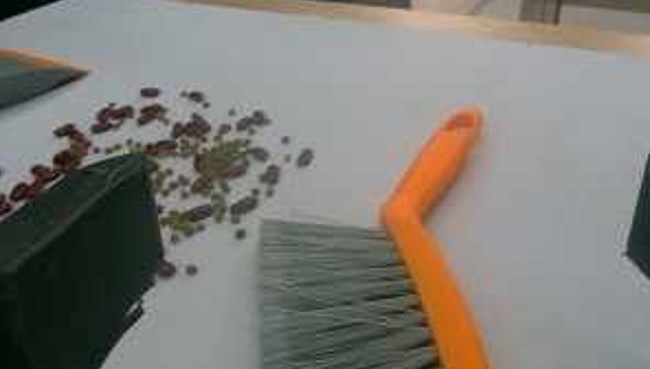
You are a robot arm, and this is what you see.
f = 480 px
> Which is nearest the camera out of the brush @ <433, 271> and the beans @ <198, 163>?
brush
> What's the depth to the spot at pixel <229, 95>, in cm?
37.9
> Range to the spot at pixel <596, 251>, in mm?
210
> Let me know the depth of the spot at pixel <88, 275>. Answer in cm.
7.0
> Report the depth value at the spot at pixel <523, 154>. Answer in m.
0.273
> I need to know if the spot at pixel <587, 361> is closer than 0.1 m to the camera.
nope
